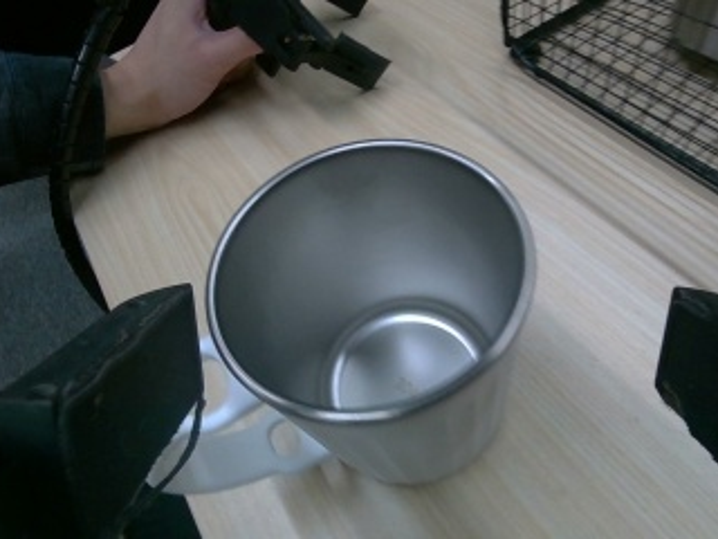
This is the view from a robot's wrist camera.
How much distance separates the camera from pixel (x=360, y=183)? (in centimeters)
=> It's roughly 16.7 cm from the lens.
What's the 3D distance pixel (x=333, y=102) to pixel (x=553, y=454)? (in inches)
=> Straight line: 9.9 in.
